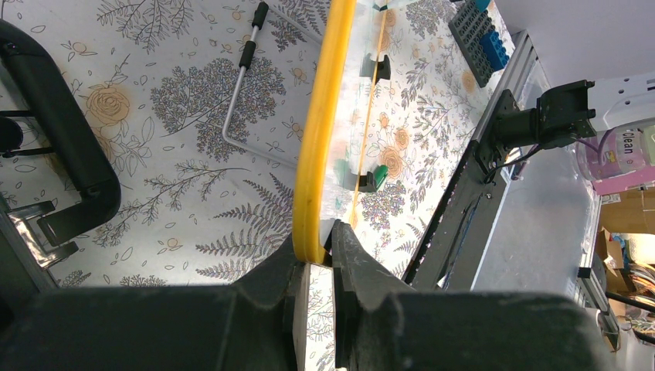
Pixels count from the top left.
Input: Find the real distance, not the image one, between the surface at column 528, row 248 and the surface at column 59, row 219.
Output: roughly 28.5 inches
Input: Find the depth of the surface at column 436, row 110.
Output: It's 19.9 inches away.
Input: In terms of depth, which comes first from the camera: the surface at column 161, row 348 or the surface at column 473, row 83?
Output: The surface at column 161, row 348, by the look of it.
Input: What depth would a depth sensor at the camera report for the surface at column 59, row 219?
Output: 7.6 inches or so.
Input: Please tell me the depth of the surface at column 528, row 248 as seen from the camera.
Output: Estimated at 25.6 inches.
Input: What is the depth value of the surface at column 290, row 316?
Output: Somewhere near 2.6 inches.
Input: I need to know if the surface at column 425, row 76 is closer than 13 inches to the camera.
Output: Nope
